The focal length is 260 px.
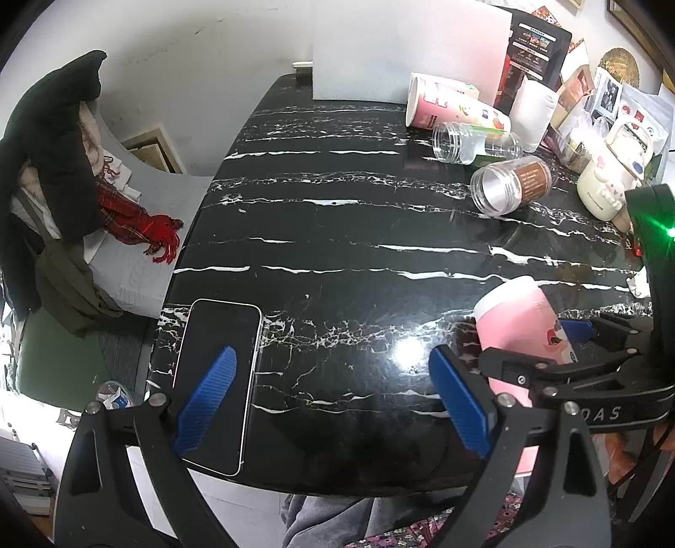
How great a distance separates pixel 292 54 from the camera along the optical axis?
47.3 cm

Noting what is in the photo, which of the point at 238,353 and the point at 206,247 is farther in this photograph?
the point at 206,247

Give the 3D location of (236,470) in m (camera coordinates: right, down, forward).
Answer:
(-0.073, 0.152, 0.142)

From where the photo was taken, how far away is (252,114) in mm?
401

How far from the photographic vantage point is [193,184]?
0.723 m

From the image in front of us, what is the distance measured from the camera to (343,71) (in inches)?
14.35

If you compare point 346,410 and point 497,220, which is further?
point 497,220

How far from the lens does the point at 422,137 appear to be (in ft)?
1.116

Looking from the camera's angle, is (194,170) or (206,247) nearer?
(206,247)

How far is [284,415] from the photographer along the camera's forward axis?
171 mm

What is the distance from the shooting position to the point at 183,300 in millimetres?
220

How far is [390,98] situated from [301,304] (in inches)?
16.19

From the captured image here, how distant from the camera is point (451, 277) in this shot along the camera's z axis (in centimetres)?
22.4

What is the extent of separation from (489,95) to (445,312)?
1.418 ft

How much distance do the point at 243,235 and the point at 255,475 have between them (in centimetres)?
22.5

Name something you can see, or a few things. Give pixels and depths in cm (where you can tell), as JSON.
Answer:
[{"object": "black marble table", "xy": [337, 235], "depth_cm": 25.0}, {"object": "white mug", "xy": [608, 185]}, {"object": "phone", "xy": [217, 326], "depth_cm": 20.0}]

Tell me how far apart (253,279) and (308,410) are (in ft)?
0.407

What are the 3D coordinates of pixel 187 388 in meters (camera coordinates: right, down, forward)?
(-0.052, 0.043, 0.075)
